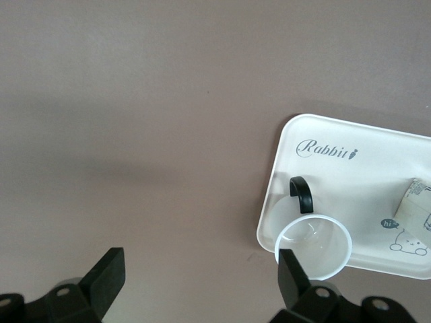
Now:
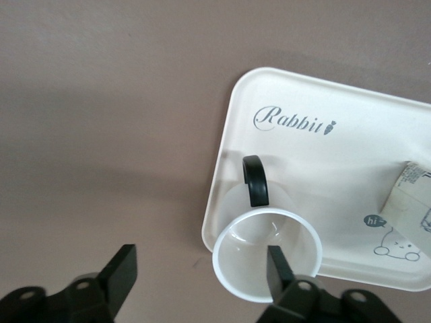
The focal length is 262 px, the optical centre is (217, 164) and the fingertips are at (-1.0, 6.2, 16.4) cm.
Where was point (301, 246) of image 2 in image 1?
[334, 243]
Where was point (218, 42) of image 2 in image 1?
[271, 95]
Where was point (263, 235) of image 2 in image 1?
[303, 235]
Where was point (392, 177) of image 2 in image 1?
[402, 190]
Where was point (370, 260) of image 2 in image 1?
[387, 254]
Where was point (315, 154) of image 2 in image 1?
[342, 173]
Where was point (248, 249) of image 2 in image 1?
[291, 246]
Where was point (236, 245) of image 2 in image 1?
[283, 243]
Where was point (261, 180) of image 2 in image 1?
[307, 194]
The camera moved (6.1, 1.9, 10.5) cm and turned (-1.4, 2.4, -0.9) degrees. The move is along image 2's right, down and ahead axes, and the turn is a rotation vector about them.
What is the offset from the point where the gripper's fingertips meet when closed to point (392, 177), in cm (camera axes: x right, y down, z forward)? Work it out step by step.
Match in image 1: (402, 190)
Lens distortion: small
Corrected for the turn = (402, 190) rotated by (1.4, -2.4, 0.9) degrees = (385, 186)
Disparity in y = 186 - 177 = 9 px, too small to triangulate
Depth by eye ≈ 29.6 cm
Right of the camera ≈ 20.0 cm
Down from the camera ≈ 1.6 cm
From the fingertips = (right, down, depth) - fingertips = (20.0, 1.6, 29.6) - (-1.0, 6.2, 16.4) = (21.0, -4.6, 13.2) cm
Is that point where the fingertips would close? no
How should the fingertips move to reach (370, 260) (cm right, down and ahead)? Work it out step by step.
Match in image 1: (387, 254)
Lens distortion: small, but the shift is too small to rely on once the turn is undone
Depth by eye ≈ 32.8 cm
Right of the camera ≈ 19.4 cm
Down from the camera ≈ 12.2 cm
From the fingertips = (right, down, depth) - fingertips = (19.4, 12.2, 32.8) - (-1.0, 6.2, 16.4) = (20.4, 6.0, 16.4) cm
Is that point where the fingertips would close? no
